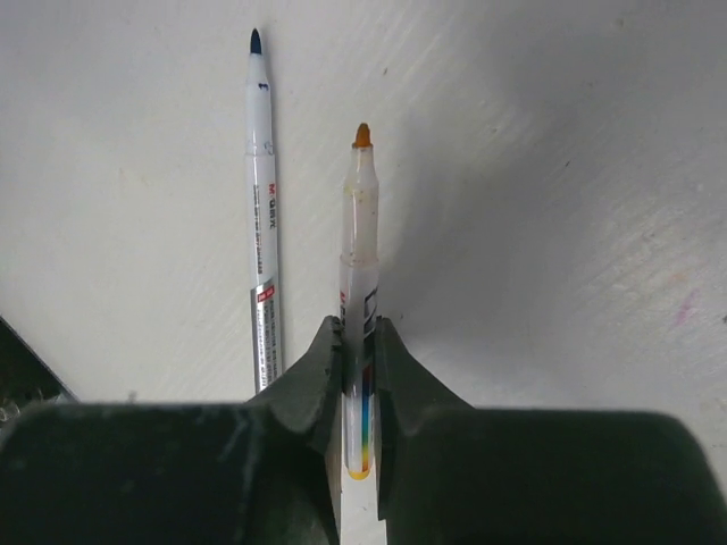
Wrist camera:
[request] Are the camera and pixel (x=327, y=137) more than 10 inches apart?
[A] No
[B] Yes
[reply] [A] No
[request] How do pixel (x=158, y=370) and pixel (x=553, y=90) compare, which is closer to the camera?
[A] pixel (x=553, y=90)
[B] pixel (x=158, y=370)
[reply] [A] pixel (x=553, y=90)
[request] How far would I have to move to get from pixel (x=651, y=158) to pixel (x=158, y=370) in a straight line?
[A] 5.6 inches
[B] 8.1 inches
[C] 11.9 inches
[D] 3.8 inches
[reply] [B] 8.1 inches
[request] Which object lies further away from the lens, pixel (x=66, y=134) or pixel (x=651, y=158)?
[A] pixel (x=66, y=134)
[B] pixel (x=651, y=158)
[reply] [A] pixel (x=66, y=134)
[request] From the viewpoint of this shot, is pixel (x=612, y=449) under 3 inches away?
[A] Yes
[B] No
[reply] [A] Yes
[request] Estimate the distance from the camera to pixel (x=536, y=290).
[A] 2.7 inches
[B] 5.0 inches
[C] 0.8 inches
[D] 1.5 inches
[reply] [B] 5.0 inches
[request] Give an estimate of the distance between pixel (x=553, y=90) and pixel (x=612, y=449).
[A] 6.5 inches
[B] 4.0 inches
[reply] [B] 4.0 inches
